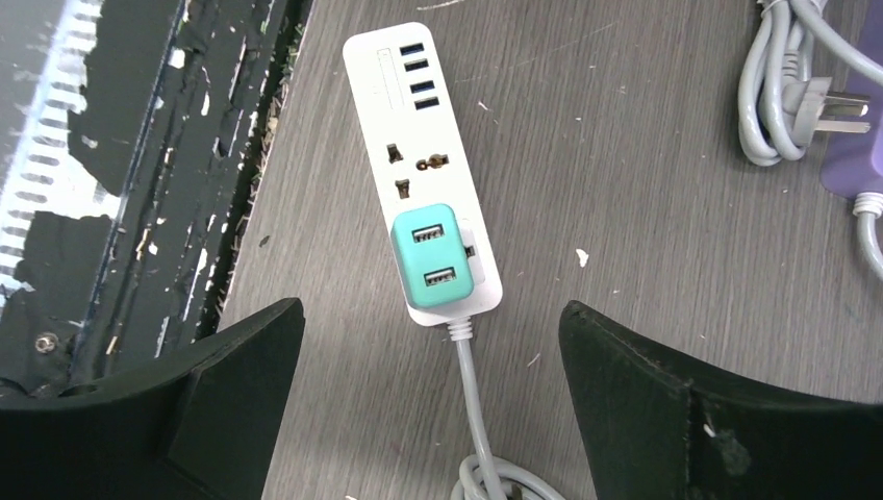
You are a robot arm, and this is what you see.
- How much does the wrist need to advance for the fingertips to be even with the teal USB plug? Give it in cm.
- ~3.8 centimetres
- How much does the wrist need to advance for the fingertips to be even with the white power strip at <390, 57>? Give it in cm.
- ~15.0 centimetres
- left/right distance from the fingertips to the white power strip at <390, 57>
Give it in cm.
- 2.0 centimetres to the left
